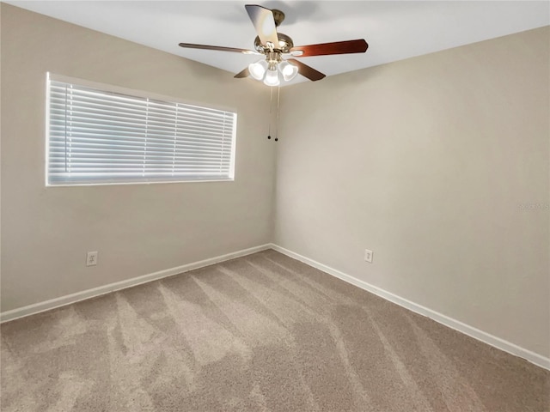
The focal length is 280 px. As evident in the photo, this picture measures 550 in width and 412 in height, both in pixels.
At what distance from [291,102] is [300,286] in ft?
7.11

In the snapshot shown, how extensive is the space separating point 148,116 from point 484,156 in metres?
2.78

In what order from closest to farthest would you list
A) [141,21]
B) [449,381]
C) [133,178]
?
[449,381], [141,21], [133,178]

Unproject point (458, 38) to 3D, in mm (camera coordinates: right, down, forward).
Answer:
(1299, -1189, 1982)

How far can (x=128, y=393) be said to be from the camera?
58.8 inches

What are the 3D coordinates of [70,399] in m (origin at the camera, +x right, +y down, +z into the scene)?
(-1.05, 0.99, 1.44)

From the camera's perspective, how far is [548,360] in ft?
6.04

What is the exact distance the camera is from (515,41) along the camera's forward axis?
1874 mm

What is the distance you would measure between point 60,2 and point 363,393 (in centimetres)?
303

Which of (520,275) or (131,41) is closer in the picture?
(520,275)

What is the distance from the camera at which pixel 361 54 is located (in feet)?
7.73

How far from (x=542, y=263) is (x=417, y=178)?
3.28 feet

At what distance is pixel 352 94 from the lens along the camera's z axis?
2.81 meters

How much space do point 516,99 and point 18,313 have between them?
3.84 m

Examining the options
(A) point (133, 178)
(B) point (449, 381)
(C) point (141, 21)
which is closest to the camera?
(B) point (449, 381)

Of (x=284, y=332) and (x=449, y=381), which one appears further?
(x=284, y=332)

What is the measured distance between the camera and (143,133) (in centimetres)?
258

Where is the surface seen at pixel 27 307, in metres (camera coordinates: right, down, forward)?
(-1.86, 0.77, 2.11)

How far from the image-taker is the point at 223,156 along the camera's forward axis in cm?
326

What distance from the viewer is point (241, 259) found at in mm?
3443

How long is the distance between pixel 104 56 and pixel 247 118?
1517mm

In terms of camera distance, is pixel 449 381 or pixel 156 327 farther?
pixel 156 327

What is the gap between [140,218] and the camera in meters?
2.63
